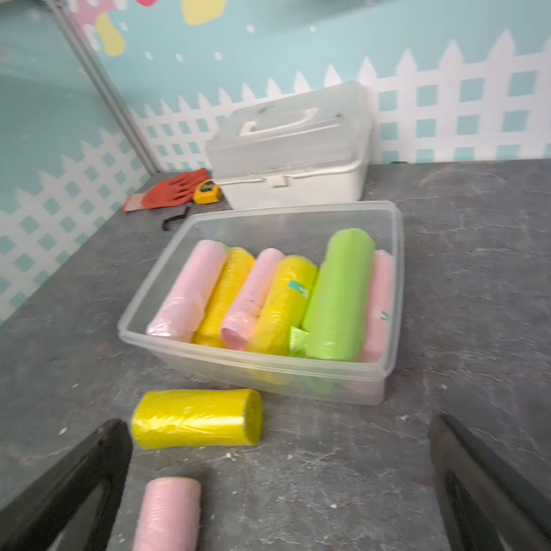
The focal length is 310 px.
**Question:** With x growing to the right, is centre_x minus the pink roll seen at (165, 514)'s x less than zero?
**Answer:** no

**Question:** Reading the photo as a north-up map, which of the pink roll seen at (165, 514) or the yellow roll seen at (197, 425) would you reach first when walking in from its northern edge?
**Answer:** the yellow roll

